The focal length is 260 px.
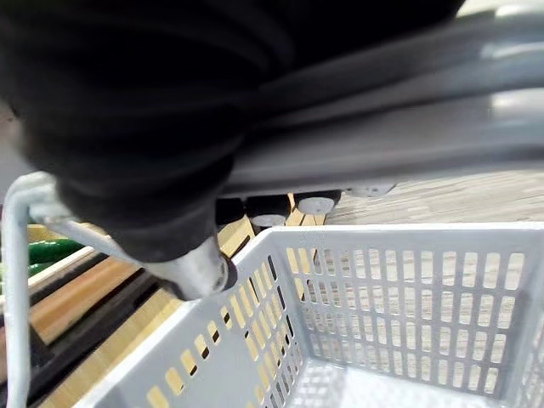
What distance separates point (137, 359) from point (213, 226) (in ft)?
0.428

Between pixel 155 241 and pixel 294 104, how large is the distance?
0.049 meters

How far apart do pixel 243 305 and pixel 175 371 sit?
0.275 ft

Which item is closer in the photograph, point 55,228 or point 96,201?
point 96,201

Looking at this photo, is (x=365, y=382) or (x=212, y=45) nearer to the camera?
(x=212, y=45)

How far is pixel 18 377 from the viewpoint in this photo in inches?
4.22

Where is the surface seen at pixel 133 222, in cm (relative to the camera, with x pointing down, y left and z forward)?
(0.2, 3.1, 6.0)

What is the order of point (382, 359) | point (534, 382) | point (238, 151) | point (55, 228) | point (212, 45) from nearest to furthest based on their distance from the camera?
point (212, 45)
point (238, 151)
point (55, 228)
point (534, 382)
point (382, 359)

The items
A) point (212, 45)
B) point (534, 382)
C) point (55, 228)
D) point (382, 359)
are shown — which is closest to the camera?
point (212, 45)

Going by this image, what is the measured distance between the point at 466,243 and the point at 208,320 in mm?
219

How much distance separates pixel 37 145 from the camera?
0.048 metres

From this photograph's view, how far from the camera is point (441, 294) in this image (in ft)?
0.766

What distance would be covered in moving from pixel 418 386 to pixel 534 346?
0.124 metres

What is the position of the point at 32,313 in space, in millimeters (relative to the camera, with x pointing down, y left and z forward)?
(62, 145, 158)

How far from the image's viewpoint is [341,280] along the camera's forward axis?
0.277 metres

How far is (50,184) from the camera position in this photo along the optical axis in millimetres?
80

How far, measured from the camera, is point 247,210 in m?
0.119

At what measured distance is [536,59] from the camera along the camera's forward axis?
4.4 centimetres

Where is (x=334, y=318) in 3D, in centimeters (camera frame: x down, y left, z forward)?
(12.2, -8.1, 30.0)

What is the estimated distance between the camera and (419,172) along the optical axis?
0.057 m

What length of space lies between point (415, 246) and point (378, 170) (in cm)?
20.3

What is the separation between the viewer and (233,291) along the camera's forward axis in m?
0.235

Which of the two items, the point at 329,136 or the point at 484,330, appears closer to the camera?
the point at 329,136
